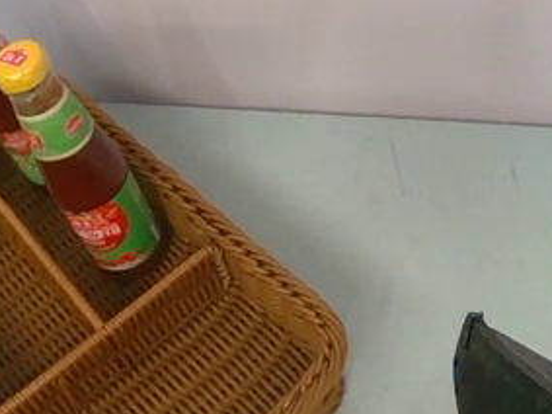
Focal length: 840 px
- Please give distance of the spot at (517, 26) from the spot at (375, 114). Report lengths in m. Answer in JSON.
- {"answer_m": 0.134}
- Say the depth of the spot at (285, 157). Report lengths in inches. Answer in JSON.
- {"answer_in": 25.9}
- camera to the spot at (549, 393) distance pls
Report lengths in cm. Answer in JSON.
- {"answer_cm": 11.0}
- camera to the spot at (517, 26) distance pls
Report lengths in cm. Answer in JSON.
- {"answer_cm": 57.5}
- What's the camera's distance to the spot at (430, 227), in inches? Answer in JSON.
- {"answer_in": 23.3}
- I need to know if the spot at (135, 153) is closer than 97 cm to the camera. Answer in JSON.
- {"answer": true}
